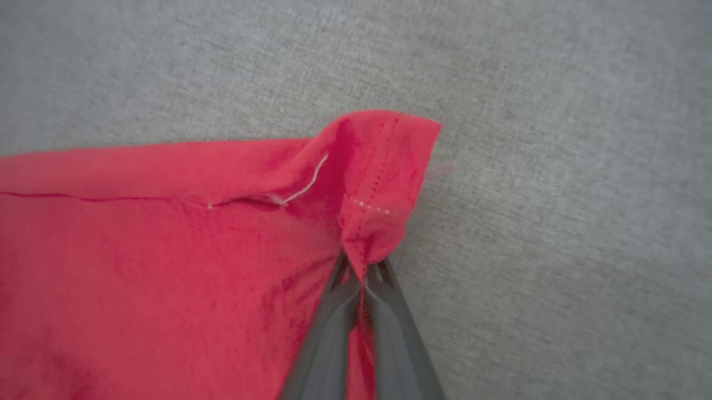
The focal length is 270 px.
Query: What's the depth to pixel (188,244) in mm? Tell me briefly.
Result: From where the picture was taken, pixel (188,244) is about 112 millimetres away.
Query: i need the depth for pixel (615,100)
Use mm. Tell me briefly.
Result: Looking through the camera, pixel (615,100) is about 111 millimetres away.
Query: Where along the depth axis is pixel (479,355), counting from the camera in mm? Tell me briefly.
Result: The distance from the camera to pixel (479,355) is 102 millimetres.
Query: Camera-to-pixel (350,101) range in mm? Tell me briefly.
Result: Pixel (350,101) sits 116 millimetres from the camera.
Query: Could you check if pixel (248,93) is closer to the camera than 47 millimetres?
Result: nope
